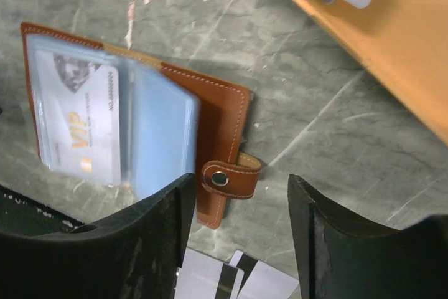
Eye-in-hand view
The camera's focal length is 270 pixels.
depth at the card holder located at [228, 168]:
6 inches.
